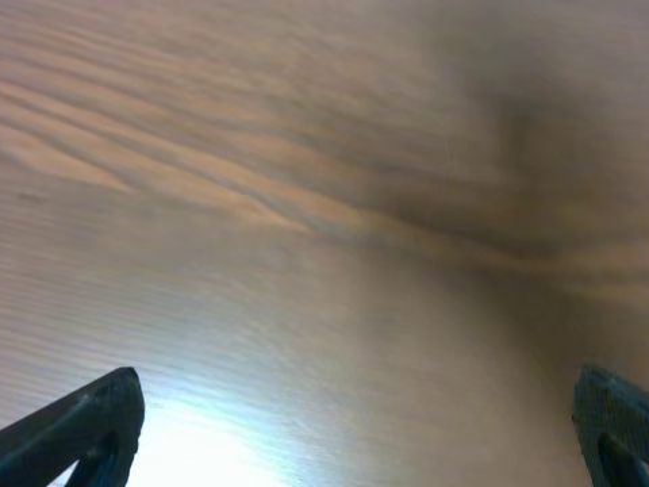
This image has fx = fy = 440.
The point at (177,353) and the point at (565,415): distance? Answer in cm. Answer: Looks like 22 cm.
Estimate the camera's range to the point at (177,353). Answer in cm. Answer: The camera is 24 cm from the point at (177,353).
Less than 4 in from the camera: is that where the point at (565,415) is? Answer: No.
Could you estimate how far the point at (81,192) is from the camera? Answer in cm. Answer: Close to 26 cm.
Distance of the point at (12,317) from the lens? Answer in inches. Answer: It's roughly 10 in from the lens.
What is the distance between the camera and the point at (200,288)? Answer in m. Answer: 0.25 m, roughly.
